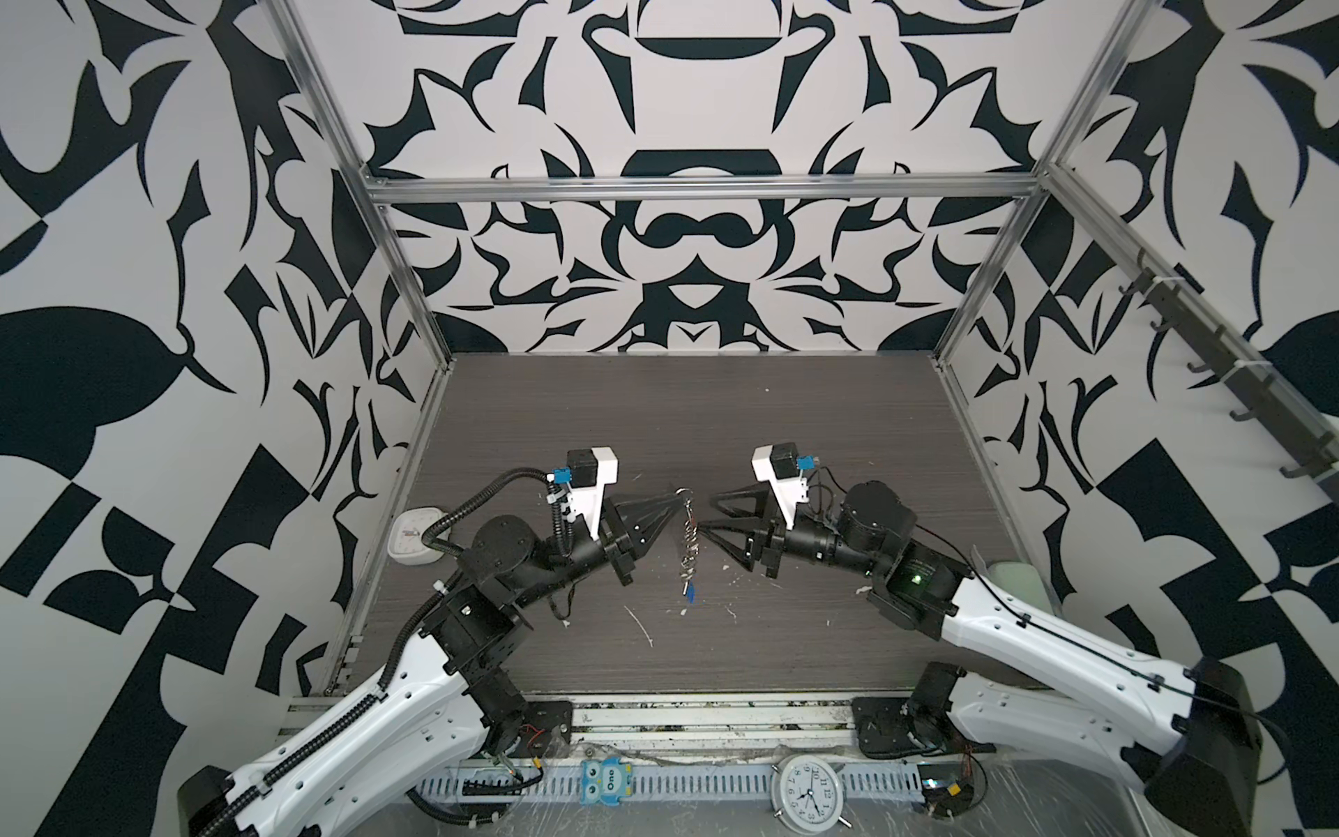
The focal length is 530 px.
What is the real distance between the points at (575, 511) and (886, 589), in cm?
33.4
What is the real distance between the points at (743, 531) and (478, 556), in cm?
27.6
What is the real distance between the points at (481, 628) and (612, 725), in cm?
35.9
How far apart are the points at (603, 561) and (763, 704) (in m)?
0.411
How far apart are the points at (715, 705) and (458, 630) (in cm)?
44.3
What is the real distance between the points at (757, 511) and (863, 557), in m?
0.134
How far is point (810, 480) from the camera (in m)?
0.592
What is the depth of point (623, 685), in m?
0.793
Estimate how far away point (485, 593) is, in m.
0.481
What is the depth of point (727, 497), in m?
0.657
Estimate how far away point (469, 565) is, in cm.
48.2
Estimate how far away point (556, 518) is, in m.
0.522
